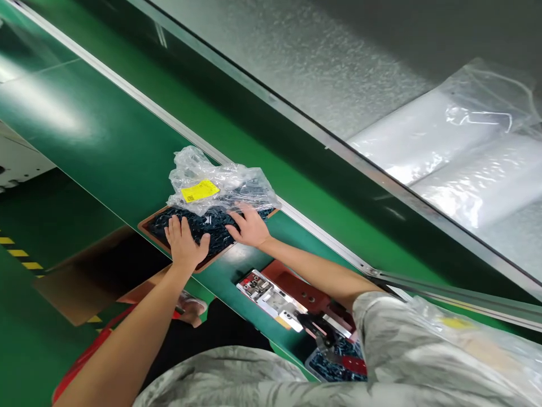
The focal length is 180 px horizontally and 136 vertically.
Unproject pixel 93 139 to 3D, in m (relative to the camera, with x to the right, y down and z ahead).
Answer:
(-0.572, -0.277, 0.476)

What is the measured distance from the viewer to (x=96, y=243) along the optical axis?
2.476ft

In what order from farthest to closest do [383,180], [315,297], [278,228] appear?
1. [278,228]
2. [315,297]
3. [383,180]

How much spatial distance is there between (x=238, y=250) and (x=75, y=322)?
83.6 centimetres

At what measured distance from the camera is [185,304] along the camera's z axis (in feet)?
3.395

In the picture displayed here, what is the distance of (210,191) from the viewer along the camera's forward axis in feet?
1.321

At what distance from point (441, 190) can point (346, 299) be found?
29.1 cm

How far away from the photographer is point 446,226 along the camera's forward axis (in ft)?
1.171

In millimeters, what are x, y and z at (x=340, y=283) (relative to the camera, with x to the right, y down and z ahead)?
(130, 203, 369)

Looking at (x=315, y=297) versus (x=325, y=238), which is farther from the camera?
(x=325, y=238)

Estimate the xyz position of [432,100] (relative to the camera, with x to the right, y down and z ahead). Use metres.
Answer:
(0.230, -0.200, 0.307)

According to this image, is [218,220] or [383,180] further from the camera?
[218,220]

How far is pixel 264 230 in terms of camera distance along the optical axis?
47.7 centimetres

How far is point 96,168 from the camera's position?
0.507 meters

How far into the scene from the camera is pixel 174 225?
426 mm

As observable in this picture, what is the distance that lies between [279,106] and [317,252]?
0.588m

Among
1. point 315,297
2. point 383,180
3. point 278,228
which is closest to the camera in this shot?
point 383,180

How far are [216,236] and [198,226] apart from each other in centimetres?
6.2

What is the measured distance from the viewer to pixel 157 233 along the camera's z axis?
45.7 cm

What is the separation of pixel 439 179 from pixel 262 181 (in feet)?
1.066

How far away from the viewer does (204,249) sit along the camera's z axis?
41.6cm

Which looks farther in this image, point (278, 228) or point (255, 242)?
point (278, 228)

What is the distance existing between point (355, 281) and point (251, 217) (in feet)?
0.875
